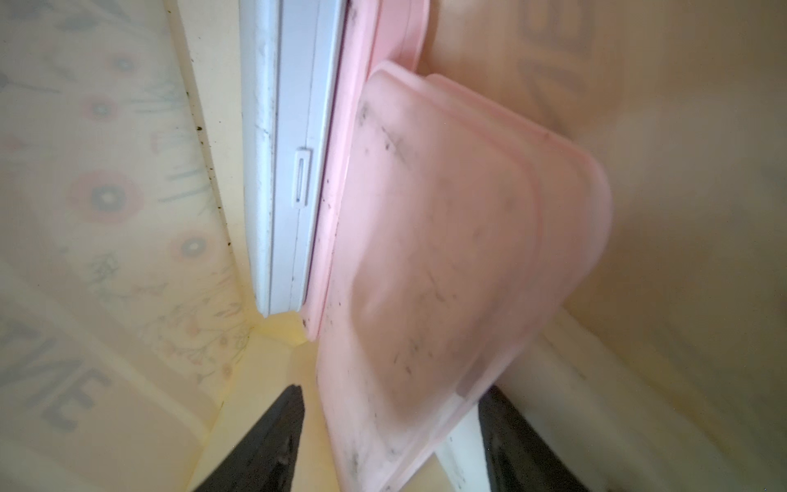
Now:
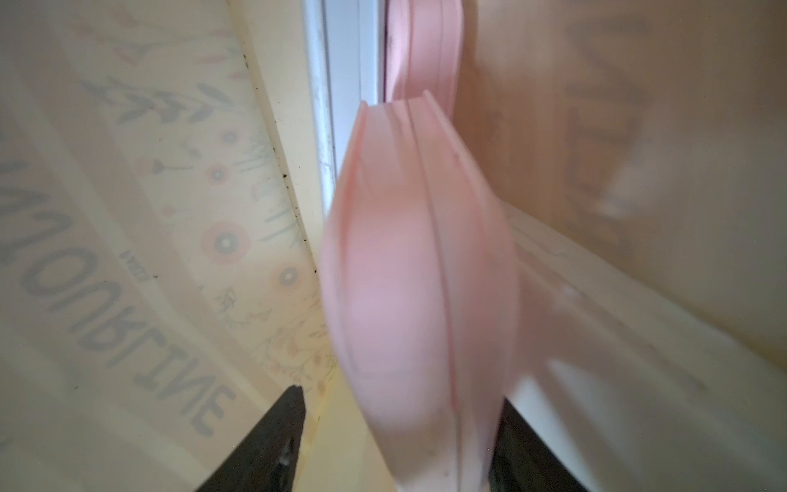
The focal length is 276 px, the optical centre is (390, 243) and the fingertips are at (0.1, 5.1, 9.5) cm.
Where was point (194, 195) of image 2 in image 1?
[61, 129]
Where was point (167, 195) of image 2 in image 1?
[13, 123]
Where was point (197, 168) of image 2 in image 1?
[68, 94]
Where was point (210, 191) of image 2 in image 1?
[87, 129]
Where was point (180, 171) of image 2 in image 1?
[40, 93]
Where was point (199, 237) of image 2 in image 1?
[64, 186]
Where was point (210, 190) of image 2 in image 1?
[88, 128]
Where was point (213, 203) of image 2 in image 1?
[90, 145]
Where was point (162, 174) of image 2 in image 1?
[8, 91]
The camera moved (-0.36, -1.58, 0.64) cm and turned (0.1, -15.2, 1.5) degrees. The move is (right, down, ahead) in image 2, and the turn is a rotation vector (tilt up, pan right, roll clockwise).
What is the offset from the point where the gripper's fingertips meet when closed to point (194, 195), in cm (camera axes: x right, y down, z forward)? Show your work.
In image 1: (61, 129)
Lens distortion: small, but non-square pixels can throw off triangulation
Depth ≈ 17.1 cm
Right of the camera ≈ -12.2 cm
Down from the camera ≈ -2.8 cm
Offset = (right, down, depth) - fingertips = (-12.2, -2.8, 17.1) - (0.1, 5.1, 9.5) = (-12.3, -7.9, 7.6) cm
Between the fingers? no
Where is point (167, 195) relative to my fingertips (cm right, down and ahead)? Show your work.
In image 1: (13, 123)
Lens distortion: small, but non-square pixels can throw off triangulation
Depth ≈ 16.0 cm
Right of the camera ≈ -13.0 cm
Down from the camera ≈ -2.6 cm
Offset = (right, down, depth) - fingertips = (-13.0, -2.6, 16.0) - (0.1, 5.1, 9.5) = (-13.1, -7.7, 6.5) cm
Between the fingers? no
